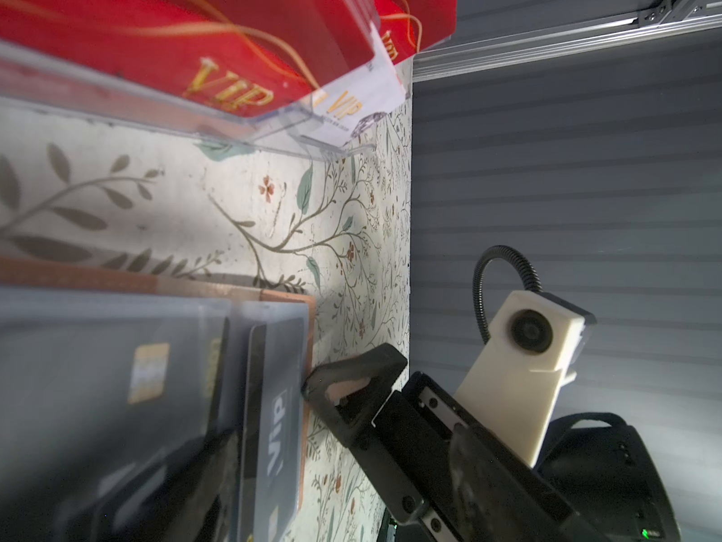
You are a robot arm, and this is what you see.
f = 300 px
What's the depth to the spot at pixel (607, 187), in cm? 61.1 cm.
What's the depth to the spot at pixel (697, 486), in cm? 57.2 cm.
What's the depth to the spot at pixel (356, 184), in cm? 26.5 cm.
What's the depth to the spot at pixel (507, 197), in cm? 65.5 cm.
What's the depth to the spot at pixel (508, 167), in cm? 65.5 cm.
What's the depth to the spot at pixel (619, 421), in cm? 22.1 cm.
